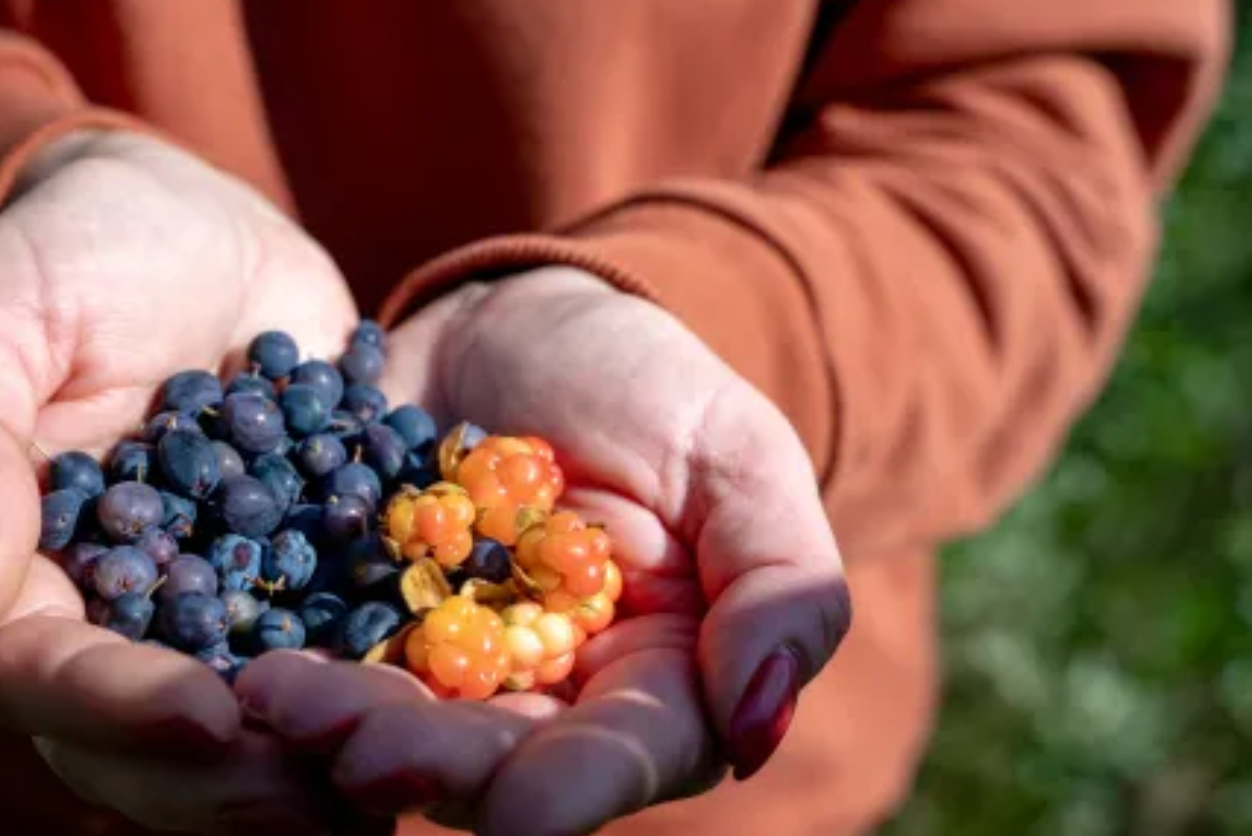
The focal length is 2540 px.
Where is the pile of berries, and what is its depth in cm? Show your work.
Pixel: (332, 532)
Edges: (45, 479), (620, 579)
Size in pixels = sqrt((620 - 45)^2 + (579 - 479)^2) = 584 px
True size: about 10.5 cm
Distance from the camera = focal length * true size / size in pixels = 2540 * 10.5 / 584 = 45.7 cm
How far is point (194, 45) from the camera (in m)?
0.496
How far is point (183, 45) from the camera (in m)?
0.495
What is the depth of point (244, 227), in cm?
47.9
